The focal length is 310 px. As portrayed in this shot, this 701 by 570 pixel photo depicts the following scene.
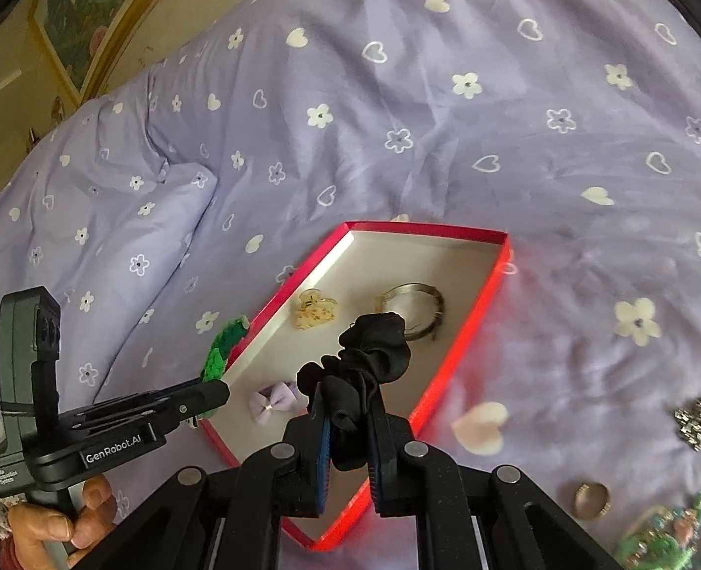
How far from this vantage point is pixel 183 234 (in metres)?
0.60

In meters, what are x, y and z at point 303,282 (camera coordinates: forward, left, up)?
(0.355, 0.054, 0.003)

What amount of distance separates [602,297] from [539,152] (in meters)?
0.22

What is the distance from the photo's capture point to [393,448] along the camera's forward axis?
7.5 cm

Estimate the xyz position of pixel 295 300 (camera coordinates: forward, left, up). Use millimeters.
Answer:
(348, 64, -17)

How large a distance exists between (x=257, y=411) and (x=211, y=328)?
18.1 centimetres

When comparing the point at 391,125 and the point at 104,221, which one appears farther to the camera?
the point at 104,221

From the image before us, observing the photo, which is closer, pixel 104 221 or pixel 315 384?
pixel 315 384

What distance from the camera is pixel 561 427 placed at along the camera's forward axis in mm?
137

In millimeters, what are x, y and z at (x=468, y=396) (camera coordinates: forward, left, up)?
(185, -81, -74)

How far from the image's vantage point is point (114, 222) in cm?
59.6

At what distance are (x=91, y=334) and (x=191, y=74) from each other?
0.59 m

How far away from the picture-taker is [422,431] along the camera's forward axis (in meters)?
0.18

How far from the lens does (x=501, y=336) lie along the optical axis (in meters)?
0.21

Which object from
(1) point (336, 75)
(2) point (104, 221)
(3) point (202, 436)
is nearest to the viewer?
(3) point (202, 436)

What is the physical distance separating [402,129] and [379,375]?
1.347 feet

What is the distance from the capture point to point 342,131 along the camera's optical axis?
0.45 metres

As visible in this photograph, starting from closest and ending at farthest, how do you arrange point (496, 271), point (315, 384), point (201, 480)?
point (201, 480) < point (315, 384) < point (496, 271)

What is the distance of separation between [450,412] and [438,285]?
0.12 metres

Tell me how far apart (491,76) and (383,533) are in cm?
52.0

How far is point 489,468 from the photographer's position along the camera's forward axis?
0.14 m

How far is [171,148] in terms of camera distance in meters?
0.66

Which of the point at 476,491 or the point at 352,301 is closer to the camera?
the point at 476,491
